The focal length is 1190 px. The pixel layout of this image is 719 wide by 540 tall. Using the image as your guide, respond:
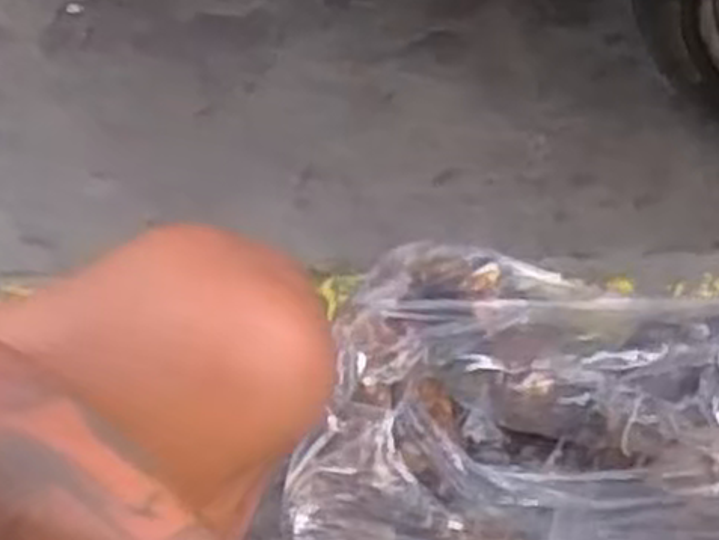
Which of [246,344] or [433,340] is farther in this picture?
[433,340]

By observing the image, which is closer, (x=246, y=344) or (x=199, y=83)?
(x=246, y=344)

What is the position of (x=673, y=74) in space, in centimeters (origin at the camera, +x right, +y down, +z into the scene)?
(32.1, -20.1, 120.1)

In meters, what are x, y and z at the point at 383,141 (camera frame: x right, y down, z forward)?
(0.027, -0.138, 1.286)

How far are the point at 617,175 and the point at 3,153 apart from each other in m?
0.658

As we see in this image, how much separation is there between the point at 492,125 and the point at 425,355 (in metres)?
0.509

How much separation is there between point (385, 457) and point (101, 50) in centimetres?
73.7

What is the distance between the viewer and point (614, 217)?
4.026ft

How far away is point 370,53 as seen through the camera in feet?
4.361

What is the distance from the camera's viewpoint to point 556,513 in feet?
2.421

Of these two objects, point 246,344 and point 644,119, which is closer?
point 246,344

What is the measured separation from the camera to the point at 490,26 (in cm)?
129.9

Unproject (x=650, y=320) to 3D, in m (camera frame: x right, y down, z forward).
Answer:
(0.202, 0.035, 0.813)

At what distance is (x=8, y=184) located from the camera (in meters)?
1.343

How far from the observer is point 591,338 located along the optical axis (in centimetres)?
79.5

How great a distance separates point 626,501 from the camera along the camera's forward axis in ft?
2.385

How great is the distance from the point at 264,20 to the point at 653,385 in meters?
0.771

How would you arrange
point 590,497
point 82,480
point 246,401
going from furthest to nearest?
1. point 590,497
2. point 246,401
3. point 82,480

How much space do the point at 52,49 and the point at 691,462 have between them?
903mm

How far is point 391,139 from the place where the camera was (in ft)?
4.211

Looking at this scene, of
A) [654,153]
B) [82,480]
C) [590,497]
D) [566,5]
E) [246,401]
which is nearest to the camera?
[82,480]

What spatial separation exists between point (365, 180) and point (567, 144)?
217mm

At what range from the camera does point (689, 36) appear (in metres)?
1.155
